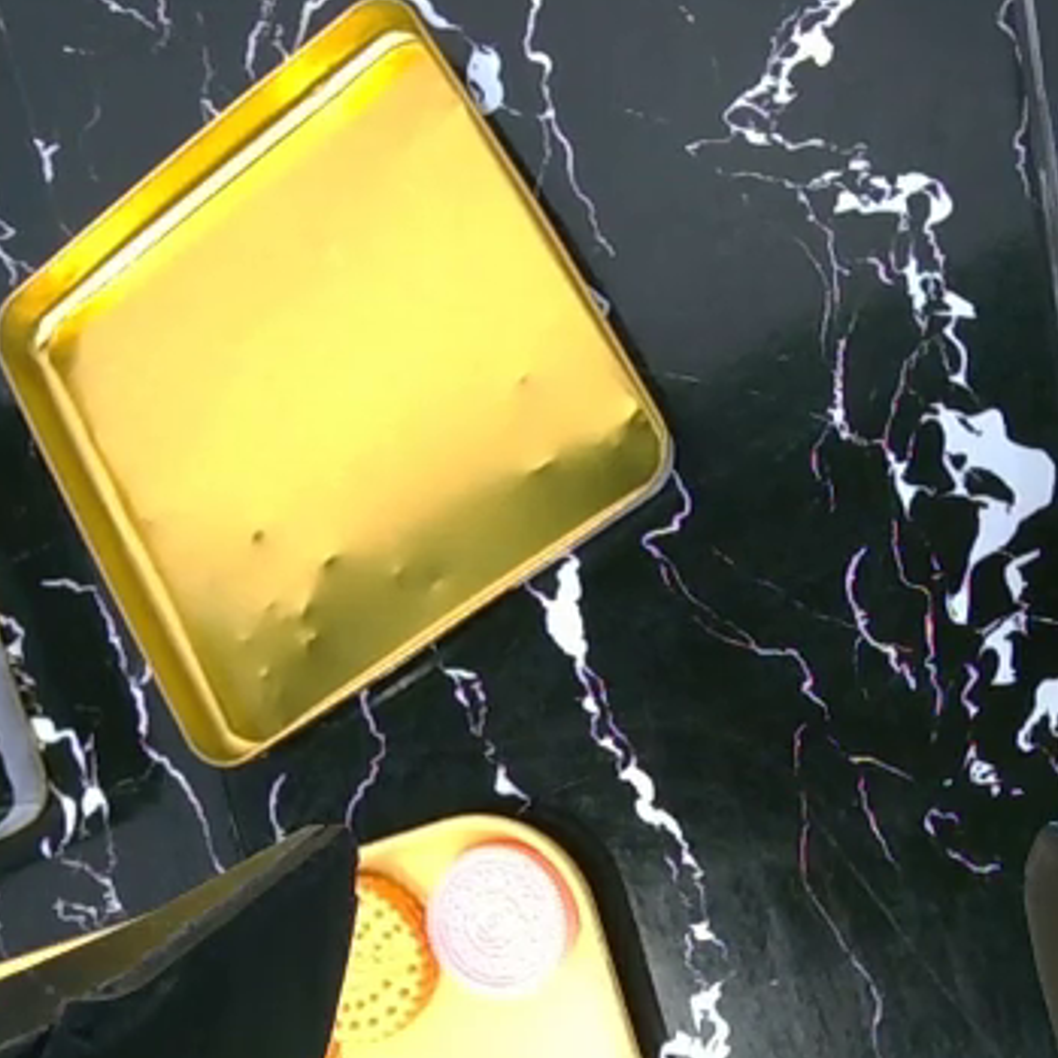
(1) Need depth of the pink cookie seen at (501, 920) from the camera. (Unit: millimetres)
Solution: Around 335 millimetres.
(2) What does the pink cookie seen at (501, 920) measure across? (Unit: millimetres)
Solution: Something like 41 millimetres.
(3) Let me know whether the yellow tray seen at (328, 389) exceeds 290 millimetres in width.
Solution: No.
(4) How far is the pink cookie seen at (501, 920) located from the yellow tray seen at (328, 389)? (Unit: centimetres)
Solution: About 17.1 centimetres, straight-line.
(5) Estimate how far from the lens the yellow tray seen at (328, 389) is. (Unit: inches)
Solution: Estimated at 14.4 inches.
